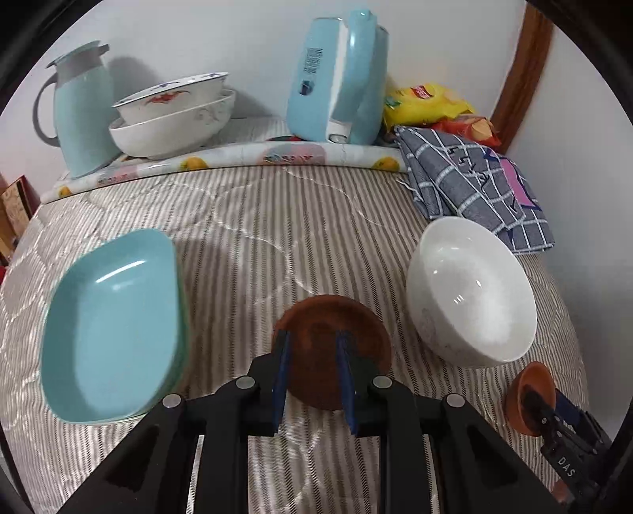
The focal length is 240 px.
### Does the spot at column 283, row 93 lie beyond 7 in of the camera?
Yes

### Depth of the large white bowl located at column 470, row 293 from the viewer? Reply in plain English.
Roughly 7.3 in from the viewpoint.

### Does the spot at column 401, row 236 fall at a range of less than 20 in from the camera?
Yes

